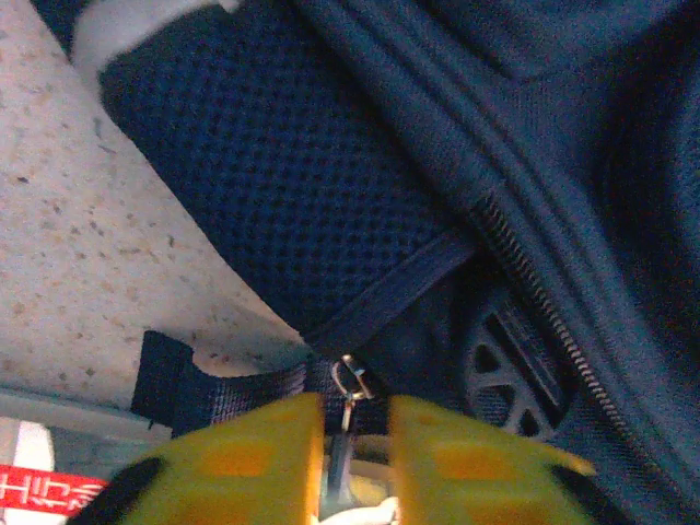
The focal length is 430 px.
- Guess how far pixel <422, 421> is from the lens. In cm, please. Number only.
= 8
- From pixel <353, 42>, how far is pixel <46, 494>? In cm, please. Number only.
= 14
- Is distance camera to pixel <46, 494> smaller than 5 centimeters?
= no
